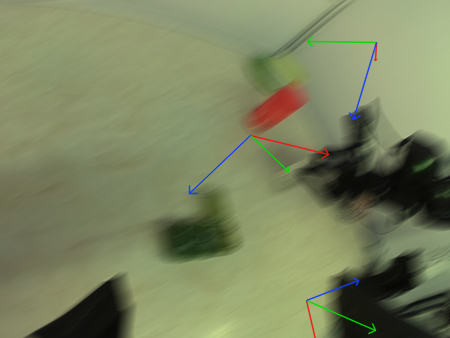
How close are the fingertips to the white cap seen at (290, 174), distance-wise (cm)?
About 37.8 centimeters.
